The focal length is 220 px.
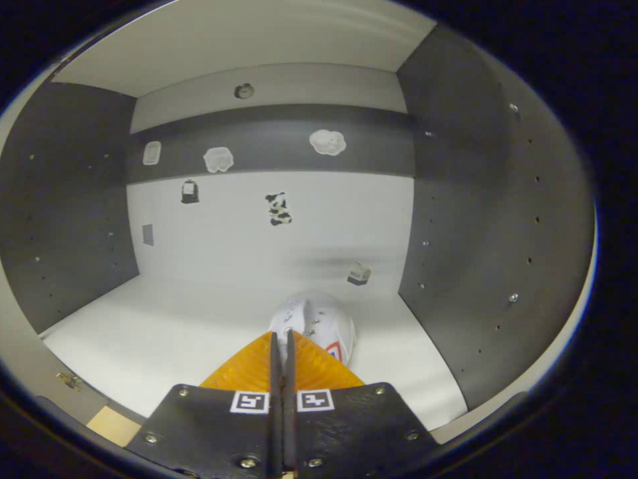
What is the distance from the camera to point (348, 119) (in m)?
0.282

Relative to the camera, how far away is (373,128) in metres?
0.287

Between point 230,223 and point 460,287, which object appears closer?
point 460,287

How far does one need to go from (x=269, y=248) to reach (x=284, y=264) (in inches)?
1.56

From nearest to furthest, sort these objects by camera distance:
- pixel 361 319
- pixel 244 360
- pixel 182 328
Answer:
pixel 244 360
pixel 182 328
pixel 361 319

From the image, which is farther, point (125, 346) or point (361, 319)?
point (361, 319)

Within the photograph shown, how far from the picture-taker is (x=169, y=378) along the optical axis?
0.128 metres

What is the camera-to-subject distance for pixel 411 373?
0.563 feet

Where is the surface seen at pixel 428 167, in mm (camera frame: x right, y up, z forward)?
(158, 111, 255)

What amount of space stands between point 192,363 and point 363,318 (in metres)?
0.237

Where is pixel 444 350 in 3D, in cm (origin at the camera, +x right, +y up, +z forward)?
(15.6, -14.2, 18.8)

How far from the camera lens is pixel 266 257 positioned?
0.342 m

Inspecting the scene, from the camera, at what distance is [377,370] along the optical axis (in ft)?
0.596

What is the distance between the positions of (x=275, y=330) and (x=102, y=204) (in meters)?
0.384

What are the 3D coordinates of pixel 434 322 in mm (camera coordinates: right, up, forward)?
(155, -118, 229)

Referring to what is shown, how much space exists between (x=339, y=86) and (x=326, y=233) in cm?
28.1

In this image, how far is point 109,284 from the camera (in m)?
0.243

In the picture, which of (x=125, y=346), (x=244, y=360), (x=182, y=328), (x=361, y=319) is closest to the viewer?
(x=244, y=360)

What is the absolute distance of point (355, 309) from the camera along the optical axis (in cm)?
31.8

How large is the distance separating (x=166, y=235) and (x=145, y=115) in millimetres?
295

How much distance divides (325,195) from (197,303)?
28.2cm

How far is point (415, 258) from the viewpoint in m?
0.312

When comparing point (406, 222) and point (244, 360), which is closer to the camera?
point (244, 360)
